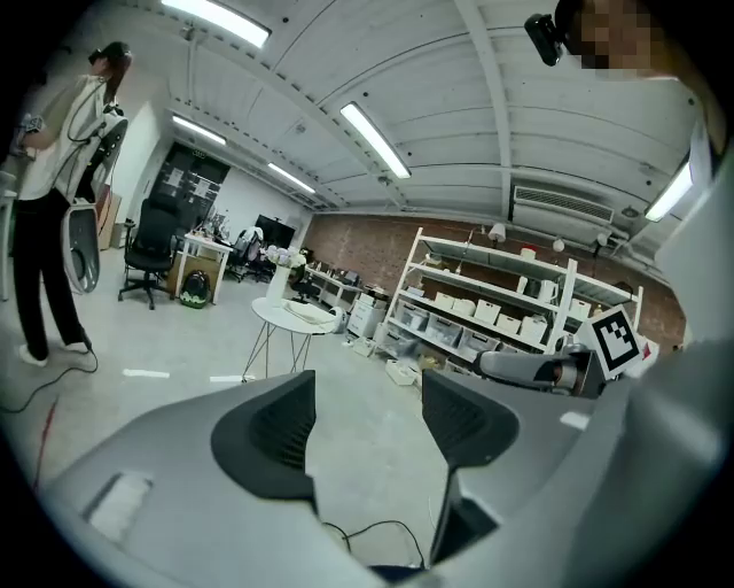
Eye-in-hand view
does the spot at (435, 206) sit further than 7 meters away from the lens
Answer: Nope
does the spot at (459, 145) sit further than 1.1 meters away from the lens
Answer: Yep
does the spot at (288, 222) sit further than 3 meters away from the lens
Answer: Yep
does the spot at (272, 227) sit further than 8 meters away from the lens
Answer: Nope
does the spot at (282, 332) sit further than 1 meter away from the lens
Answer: Yep
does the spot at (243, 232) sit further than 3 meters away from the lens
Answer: Yep
